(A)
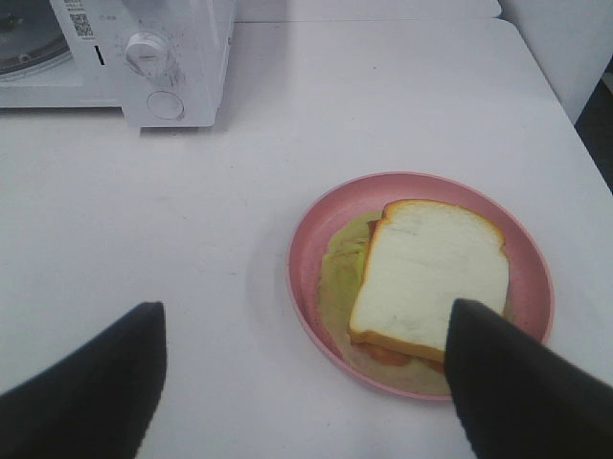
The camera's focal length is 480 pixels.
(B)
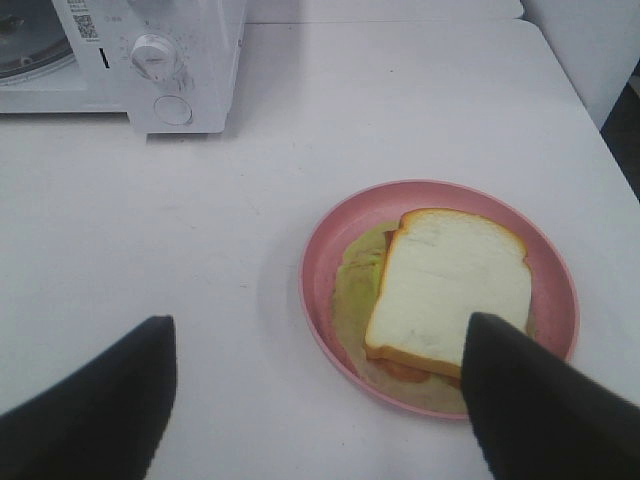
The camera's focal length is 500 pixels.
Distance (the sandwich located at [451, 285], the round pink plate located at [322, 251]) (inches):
4.4
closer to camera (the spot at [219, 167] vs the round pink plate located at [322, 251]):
round pink plate located at [322, 251]
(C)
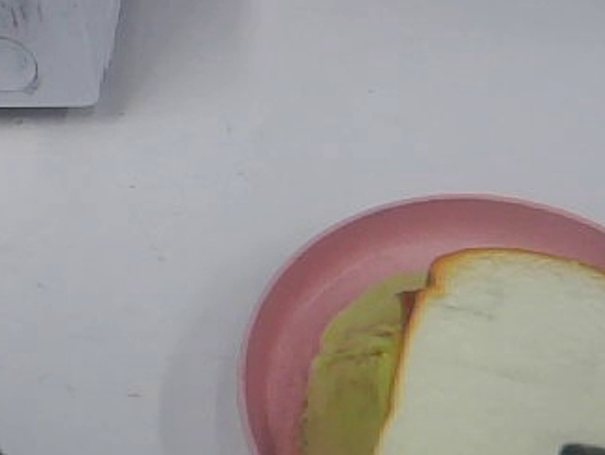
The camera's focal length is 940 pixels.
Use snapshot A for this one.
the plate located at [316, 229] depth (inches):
16.8
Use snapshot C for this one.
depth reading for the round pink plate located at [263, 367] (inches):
15.8
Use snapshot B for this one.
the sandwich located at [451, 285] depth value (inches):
14.1
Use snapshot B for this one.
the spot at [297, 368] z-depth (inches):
14.6
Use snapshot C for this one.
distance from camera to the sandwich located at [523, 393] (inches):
14.1
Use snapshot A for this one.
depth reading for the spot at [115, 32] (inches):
16.9
